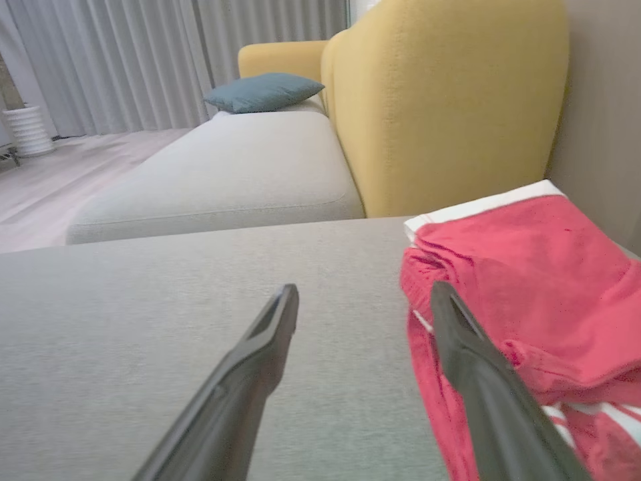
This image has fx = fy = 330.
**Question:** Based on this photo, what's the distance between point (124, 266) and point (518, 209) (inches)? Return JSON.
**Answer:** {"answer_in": 15.0}

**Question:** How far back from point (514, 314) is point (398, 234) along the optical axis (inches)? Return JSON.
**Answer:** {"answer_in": 9.3}

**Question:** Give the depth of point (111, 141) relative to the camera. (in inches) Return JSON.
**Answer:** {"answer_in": 127.8}

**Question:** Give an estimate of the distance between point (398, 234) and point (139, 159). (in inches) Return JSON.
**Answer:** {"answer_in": 103.3}

